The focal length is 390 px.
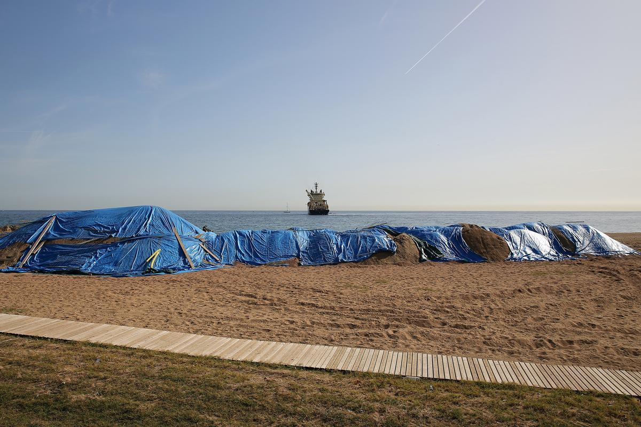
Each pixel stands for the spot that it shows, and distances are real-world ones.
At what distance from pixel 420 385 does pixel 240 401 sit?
1.98 metres

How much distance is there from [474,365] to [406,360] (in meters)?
0.85

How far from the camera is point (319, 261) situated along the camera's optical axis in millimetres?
16562

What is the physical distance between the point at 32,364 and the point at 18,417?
138 cm

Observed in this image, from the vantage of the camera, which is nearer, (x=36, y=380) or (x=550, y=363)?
(x=36, y=380)

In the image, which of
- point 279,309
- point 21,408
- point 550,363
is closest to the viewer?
point 21,408

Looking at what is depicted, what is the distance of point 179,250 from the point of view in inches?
609

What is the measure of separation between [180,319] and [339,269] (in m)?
8.23

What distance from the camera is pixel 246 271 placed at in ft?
48.2

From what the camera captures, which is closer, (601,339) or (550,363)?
(550,363)

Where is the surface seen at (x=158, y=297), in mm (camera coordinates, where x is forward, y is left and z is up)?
(10172, 4191, -2168)

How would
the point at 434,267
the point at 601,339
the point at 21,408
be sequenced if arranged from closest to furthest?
the point at 21,408, the point at 601,339, the point at 434,267

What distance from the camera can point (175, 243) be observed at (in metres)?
15.7

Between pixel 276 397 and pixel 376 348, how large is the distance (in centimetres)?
250

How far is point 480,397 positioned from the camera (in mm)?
4145

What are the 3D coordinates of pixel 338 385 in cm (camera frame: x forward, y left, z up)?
(441, -20, -193)

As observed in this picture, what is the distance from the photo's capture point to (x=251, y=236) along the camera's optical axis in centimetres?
1753

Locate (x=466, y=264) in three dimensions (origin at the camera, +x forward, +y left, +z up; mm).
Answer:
(16484, -6119, -2144)

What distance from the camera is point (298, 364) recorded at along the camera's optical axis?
4.93 metres

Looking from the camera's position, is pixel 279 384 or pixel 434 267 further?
pixel 434 267

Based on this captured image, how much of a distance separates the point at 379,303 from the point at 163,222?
422 inches

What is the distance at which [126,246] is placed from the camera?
14.9 m

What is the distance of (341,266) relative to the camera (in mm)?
16016
